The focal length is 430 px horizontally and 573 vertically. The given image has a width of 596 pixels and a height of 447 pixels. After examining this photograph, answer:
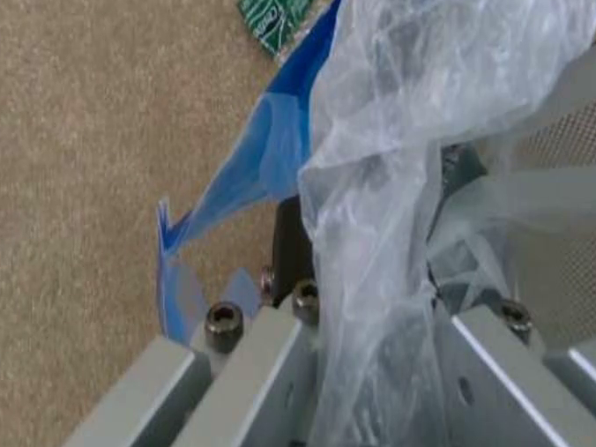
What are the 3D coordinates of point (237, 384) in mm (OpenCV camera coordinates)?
(-11, 21, 76)

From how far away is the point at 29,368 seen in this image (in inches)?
12.46

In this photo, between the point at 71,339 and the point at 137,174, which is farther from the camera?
the point at 137,174

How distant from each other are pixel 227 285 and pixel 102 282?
0.317ft

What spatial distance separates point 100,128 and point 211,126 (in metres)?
0.09

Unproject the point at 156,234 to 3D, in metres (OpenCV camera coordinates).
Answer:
(-0.116, 0.007, 0.352)

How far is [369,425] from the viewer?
9.5 centimetres

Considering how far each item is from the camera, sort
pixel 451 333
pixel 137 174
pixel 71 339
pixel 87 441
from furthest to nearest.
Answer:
pixel 137 174, pixel 71 339, pixel 451 333, pixel 87 441

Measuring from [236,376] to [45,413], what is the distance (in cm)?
30.2

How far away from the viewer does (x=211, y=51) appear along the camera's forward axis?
0.40 metres

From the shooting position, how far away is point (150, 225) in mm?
352

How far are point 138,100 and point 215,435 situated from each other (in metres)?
0.35

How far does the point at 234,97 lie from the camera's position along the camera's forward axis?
0.39 meters

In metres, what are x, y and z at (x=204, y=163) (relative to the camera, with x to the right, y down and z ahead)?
(-0.081, -0.039, 0.372)

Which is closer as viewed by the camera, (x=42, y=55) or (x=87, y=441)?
(x=87, y=441)

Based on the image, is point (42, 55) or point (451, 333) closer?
point (451, 333)

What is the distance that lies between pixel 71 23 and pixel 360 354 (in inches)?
15.39

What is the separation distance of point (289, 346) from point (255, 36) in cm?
34.3

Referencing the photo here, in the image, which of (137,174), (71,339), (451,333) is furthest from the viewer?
(137,174)

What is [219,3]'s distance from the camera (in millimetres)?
410

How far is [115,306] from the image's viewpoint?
33.5cm

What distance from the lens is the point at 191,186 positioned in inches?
14.35

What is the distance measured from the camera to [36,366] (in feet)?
1.04
